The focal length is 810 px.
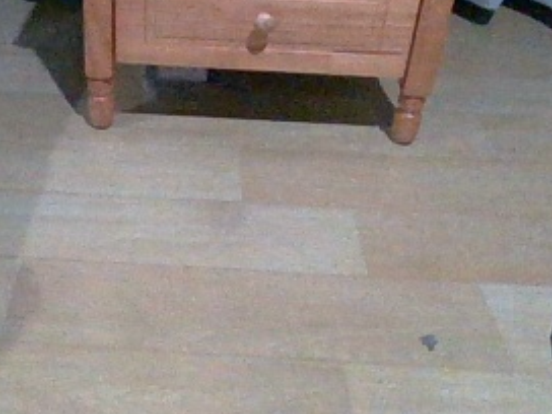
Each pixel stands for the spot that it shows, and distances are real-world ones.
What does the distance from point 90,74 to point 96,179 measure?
0.13 metres

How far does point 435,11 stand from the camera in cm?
95.4

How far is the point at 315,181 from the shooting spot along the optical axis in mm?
1028

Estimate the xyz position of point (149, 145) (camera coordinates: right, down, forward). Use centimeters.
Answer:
(-16.7, -8.1, 105.5)

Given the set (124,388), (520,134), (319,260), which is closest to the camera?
(124,388)

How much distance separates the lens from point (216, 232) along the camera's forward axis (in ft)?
3.03

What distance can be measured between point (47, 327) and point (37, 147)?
33.2 cm

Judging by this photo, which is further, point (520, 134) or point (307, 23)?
point (520, 134)

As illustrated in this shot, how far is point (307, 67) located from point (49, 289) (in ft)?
1.34

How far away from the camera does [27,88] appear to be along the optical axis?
113.9cm

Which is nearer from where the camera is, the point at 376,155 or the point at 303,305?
the point at 303,305

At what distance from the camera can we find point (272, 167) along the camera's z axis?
1.04m

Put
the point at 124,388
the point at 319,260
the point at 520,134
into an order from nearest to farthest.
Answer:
the point at 124,388 < the point at 319,260 < the point at 520,134

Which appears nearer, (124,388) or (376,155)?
(124,388)

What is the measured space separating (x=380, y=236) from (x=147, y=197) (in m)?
0.27

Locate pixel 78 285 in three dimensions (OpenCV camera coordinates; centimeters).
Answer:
(-20.3, 8.1, 82.2)

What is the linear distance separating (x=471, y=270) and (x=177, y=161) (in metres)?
0.37

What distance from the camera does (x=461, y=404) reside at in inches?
29.66

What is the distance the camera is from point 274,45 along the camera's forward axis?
970 millimetres

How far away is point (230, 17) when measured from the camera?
94.9cm

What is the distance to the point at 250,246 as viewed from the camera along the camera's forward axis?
907 mm

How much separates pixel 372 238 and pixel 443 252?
0.08 metres

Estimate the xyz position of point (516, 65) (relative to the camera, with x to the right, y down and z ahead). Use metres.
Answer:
(0.381, -0.228, 1.351)
